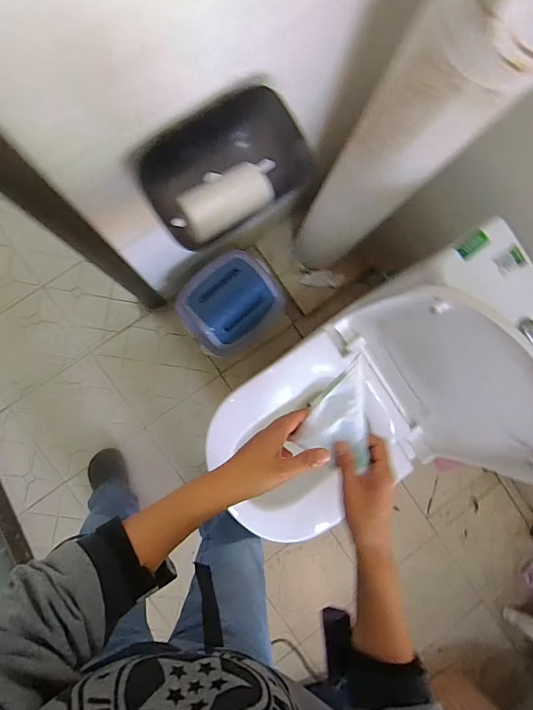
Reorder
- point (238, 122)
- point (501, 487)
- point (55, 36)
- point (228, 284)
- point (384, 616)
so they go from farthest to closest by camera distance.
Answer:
1. point (501, 487)
2. point (228, 284)
3. point (238, 122)
4. point (384, 616)
5. point (55, 36)

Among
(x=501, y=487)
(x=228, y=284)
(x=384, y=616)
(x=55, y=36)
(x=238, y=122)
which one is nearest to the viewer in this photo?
(x=55, y=36)

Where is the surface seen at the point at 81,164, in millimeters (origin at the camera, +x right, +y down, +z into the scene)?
(-229, -235, 487)

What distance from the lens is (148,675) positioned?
0.314 m

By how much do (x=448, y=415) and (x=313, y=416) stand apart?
571 mm

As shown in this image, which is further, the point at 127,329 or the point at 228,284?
the point at 127,329

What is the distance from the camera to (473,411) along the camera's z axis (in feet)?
2.779

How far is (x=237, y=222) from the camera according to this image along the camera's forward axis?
594mm

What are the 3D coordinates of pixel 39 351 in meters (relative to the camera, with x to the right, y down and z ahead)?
(-0.780, -0.012, 1.350)

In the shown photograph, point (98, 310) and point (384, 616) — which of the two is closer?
point (384, 616)

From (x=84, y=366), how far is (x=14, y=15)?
115.4 cm

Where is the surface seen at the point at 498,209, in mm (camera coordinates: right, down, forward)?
(586, -369, 995)

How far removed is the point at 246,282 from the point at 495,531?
4.439 feet

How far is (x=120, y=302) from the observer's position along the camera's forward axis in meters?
1.345

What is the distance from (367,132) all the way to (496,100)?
0.266m

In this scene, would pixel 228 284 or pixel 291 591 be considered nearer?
pixel 228 284

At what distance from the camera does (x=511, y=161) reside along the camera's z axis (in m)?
0.947

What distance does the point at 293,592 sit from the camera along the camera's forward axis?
1.353 metres

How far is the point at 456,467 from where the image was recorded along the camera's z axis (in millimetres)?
1418

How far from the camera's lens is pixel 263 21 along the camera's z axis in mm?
511

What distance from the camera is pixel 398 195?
31.37 inches

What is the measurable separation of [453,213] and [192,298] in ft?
2.446

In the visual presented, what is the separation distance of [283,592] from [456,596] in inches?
27.25
